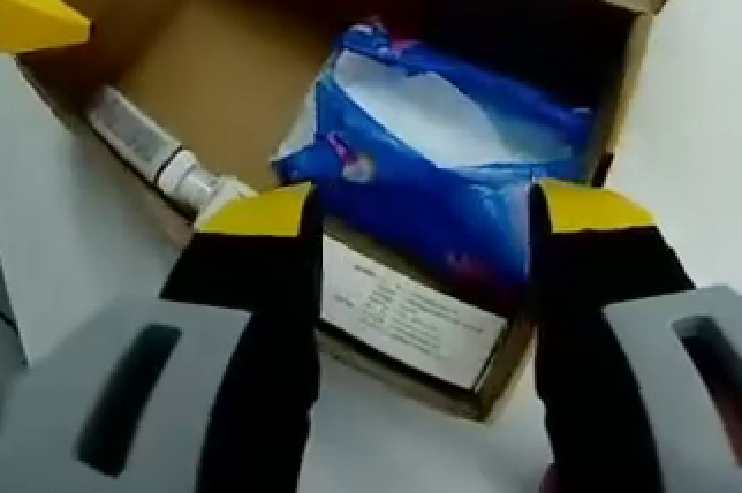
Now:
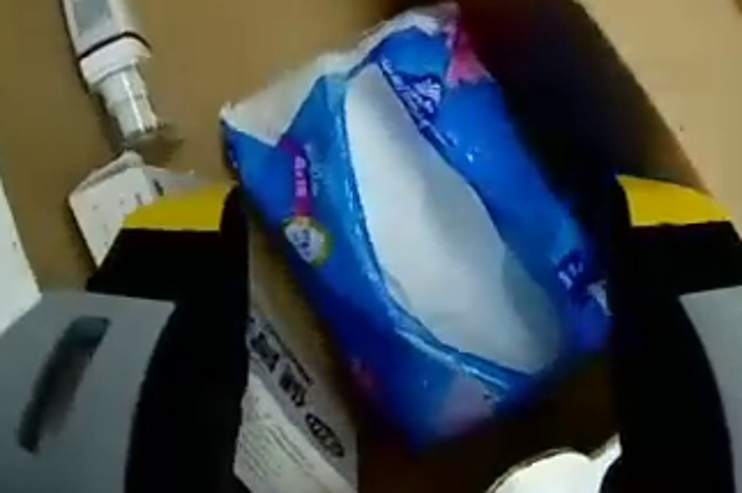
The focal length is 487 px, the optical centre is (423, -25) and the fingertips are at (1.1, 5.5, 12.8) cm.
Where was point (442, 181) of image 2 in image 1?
[423, 96]
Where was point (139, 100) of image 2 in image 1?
[209, 182]
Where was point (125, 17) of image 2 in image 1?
[173, 139]
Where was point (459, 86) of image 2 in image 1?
[405, 45]
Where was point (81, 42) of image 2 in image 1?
[151, 169]
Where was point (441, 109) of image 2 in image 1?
[400, 57]
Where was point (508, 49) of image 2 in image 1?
[421, 19]
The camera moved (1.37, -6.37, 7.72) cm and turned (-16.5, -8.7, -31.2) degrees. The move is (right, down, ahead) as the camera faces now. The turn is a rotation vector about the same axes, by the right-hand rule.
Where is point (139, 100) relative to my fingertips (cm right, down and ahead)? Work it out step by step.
In image 1: (209, 182)
Lens distortion: noticeable, but triangulation still works here
Corrected for the turn = (209, 182) rotated by (16.5, 8.7, 31.2) degrees = (264, -75)
Shift in y = -75 - 100 = -175 px
Pixels from centre = -75 - (-25) = -50 px
Depth = (focal length * move down - pixels from centre * move ahead) / shift = (487 * (-6.37) - (-50) * 7.72) / (-175) = (-3102.19 - (-386)) / (-175) = -2716.19 / (-175) = 15.5 cm
Right of the camera ≈ -10.6 cm
Down from the camera ≈ 4.7 cm
From the fingertips = (right, down, depth) - fingertips = (-10.6, 4.7, 15.5) - (1.1, 5.5, 12.8) = (-11.7, -0.8, 2.7) cm
Would the fingertips close on that exact spot? no
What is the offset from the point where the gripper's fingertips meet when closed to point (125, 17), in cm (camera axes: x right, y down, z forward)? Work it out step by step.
In image 1: (173, 139)
Lens distortion: noticeable, but triangulation still works here
Corrected for the turn = (173, 139) rotated by (16.5, 8.7, 31.2) degrees = (252, -126)
Shift in y = -126 - 17 = -143 px
Pixels from centre = -126 - (-25) = -101 px
Depth = (focal length * move down - pixels from centre * move ahead) / shift = (487 * (-6.37) - (-101) * 7.72) / (-143) = (-3102.19 - (-779.72)) / (-143) = -2322.47 / (-143) = 16.2 cm
Right of the camera ≈ -11.5 cm
Down from the camera ≈ 1.6 cm
From the fingertips = (right, down, depth) - fingertips = (-11.5, 1.6, 16.2) - (1.1, 5.5, 12.8) = (-12.6, -3.9, 3.4) cm
Would the fingertips close on that exact spot? no
